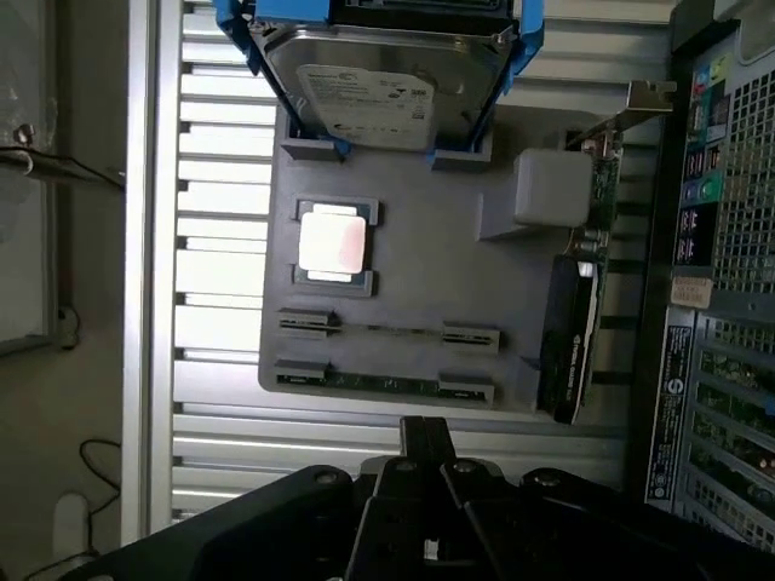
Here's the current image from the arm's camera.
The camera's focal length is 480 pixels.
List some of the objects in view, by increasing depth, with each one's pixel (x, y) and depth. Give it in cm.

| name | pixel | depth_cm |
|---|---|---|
| blue drive bracket | [532, 19] | 15.9 |
| blue drive bracket | [229, 18] | 16.7 |
| gray plastic block | [547, 187] | 18.3 |
| silver hard drive | [397, 90] | 21.5 |
| black graphics card | [572, 306] | 25.4 |
| gray plastic block | [442, 160] | 29.0 |
| gray plastic block | [298, 149] | 29.3 |
| gray plastic block | [298, 323] | 30.4 |
| gray plastic block | [472, 339] | 30.6 |
| gray plastic block | [303, 369] | 31.0 |
| gray plastic block | [366, 207] | 31.1 |
| gray plastic block | [455, 385] | 31.2 |
| gray plastic block | [363, 286] | 31.5 |

